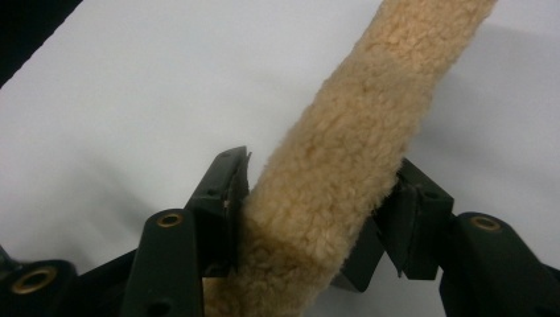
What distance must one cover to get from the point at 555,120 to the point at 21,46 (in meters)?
0.537

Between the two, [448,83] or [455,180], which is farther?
[448,83]

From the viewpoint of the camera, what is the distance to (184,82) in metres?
0.267

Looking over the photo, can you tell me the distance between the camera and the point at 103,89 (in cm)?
29.2

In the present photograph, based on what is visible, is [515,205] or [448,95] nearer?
[515,205]

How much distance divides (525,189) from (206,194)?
0.186 meters

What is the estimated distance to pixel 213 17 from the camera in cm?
29.2

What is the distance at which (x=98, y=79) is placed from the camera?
11.76 inches

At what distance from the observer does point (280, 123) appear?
224mm

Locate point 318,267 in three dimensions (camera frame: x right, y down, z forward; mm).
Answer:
(10, 28, 73)

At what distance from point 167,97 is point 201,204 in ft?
0.722

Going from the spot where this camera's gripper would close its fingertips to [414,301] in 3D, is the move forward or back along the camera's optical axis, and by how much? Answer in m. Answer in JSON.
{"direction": "forward", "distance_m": 0.047}

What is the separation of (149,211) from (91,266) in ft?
0.193

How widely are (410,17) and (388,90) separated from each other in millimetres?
24

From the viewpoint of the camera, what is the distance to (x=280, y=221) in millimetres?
74

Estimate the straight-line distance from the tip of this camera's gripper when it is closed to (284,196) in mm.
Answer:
38

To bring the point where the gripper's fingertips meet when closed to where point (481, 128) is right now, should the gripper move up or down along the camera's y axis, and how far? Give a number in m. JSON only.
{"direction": "up", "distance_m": 0.026}

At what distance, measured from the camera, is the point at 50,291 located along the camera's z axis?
53 mm

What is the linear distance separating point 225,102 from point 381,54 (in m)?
0.179

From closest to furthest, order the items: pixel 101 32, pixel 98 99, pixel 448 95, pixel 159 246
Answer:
1. pixel 159 246
2. pixel 448 95
3. pixel 98 99
4. pixel 101 32

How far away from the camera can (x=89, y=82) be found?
0.986 ft

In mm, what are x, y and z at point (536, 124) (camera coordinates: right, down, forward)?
(161, -21, 178)

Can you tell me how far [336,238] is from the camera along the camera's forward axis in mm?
74

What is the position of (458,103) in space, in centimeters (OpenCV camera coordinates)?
(12.3, -3.7, 19.5)

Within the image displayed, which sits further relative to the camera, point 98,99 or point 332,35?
point 98,99

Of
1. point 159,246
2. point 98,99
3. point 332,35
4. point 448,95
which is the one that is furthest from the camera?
point 98,99

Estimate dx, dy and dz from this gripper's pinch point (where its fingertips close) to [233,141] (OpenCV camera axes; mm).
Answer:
(-46, -19, 116)
